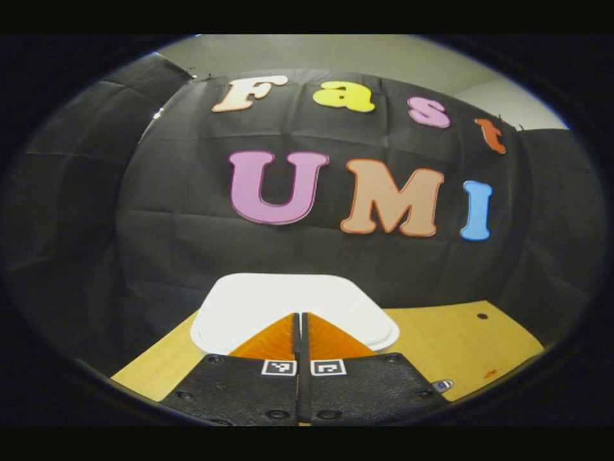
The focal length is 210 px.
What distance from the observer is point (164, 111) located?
580 mm

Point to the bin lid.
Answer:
(290, 301)

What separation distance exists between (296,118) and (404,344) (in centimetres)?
89.0

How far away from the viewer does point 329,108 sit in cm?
58.6

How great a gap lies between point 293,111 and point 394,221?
55.3cm

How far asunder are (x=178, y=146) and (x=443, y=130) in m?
1.01

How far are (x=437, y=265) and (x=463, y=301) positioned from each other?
28.2cm

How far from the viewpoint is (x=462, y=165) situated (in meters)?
0.54

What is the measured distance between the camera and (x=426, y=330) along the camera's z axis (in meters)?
0.51

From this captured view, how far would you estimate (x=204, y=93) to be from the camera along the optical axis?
1.972 ft

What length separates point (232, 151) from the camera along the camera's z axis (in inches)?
24.32

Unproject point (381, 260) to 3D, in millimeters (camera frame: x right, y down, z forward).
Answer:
(254, 114, 647)

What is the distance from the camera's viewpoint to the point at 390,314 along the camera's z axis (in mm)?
640

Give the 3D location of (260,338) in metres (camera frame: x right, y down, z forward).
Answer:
(-0.026, 0.070, 0.099)

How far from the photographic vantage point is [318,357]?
0.263 feet
